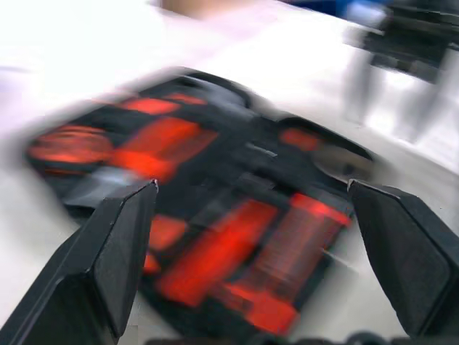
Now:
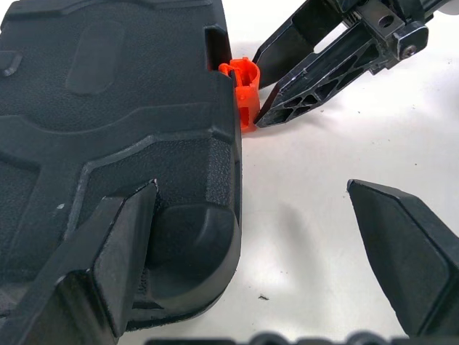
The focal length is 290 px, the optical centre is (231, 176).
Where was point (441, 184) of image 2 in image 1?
hidden
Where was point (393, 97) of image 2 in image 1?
hidden
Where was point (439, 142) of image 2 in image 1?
hidden
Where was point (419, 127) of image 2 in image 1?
hidden
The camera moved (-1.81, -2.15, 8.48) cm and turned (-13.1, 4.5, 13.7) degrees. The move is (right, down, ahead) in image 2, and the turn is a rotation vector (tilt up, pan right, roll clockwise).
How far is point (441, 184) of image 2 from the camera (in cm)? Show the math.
In image 1: hidden, so can't triangulate
Estimated depth ≈ 16.9 cm
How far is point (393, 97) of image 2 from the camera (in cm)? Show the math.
In image 1: hidden, so can't triangulate
Estimated depth ≈ 20.7 cm
